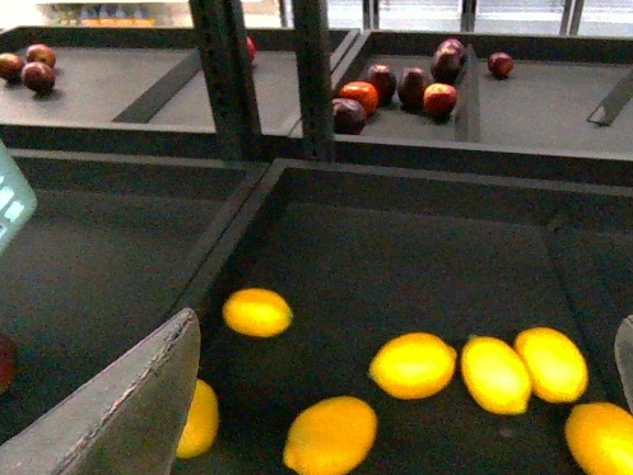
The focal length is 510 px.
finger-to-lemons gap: 43.6 cm.
